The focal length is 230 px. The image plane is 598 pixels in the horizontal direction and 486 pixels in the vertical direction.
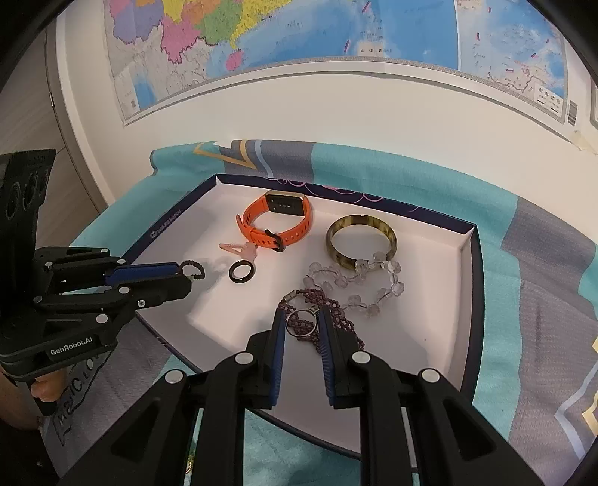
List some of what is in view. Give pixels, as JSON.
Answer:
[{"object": "purple beaded bracelet", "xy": [336, 318]}, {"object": "large map", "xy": [299, 33]}, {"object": "clear crystal bracelet", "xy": [341, 282]}, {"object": "small metal ring", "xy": [301, 326]}]

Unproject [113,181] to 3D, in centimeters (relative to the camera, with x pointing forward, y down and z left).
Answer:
(81.6, -38.9, 94.1)

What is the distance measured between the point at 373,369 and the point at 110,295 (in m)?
0.135

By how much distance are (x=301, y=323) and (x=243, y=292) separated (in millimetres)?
55

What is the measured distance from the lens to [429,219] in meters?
0.176

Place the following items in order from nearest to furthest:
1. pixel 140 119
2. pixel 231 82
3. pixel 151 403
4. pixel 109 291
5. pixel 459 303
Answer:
1. pixel 151 403
2. pixel 109 291
3. pixel 459 303
4. pixel 231 82
5. pixel 140 119

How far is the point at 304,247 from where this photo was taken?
0.200 m

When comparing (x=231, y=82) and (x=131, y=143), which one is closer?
(x=231, y=82)

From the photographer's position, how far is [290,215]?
0.233 meters

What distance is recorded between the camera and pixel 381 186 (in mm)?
241

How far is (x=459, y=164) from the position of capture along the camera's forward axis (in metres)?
0.191

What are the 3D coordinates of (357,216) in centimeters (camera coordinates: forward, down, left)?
(20.6, -3.9, -5.3)

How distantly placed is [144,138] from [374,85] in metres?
0.577

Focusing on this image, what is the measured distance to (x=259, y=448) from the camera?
9.9 centimetres

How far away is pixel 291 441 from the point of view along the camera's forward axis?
101mm

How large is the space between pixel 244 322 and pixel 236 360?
0.084m

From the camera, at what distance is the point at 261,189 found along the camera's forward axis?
249 mm

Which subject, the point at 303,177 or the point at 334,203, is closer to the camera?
the point at 334,203
